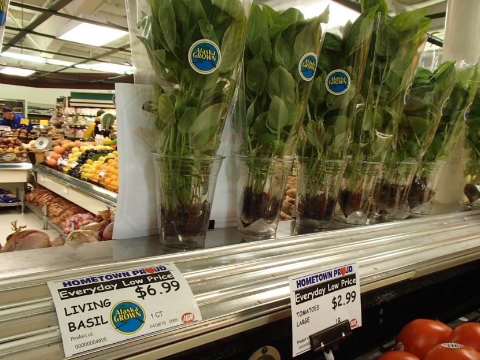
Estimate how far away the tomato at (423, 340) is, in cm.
51.5
